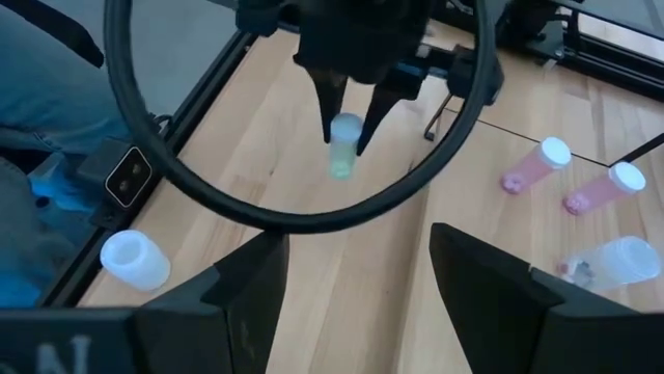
<question>Scanning the image like a line of English text, which would you come to first, the pale green medicine bottle at (347, 123) or the pink bottle at (620, 182)?</question>
<answer>the pale green medicine bottle</answer>
<question>To separate the pink bottle at (620, 182) from the gripper, is it good advice to move the pink bottle at (620, 182) toward the camera image's left?</question>
<answer>no</answer>
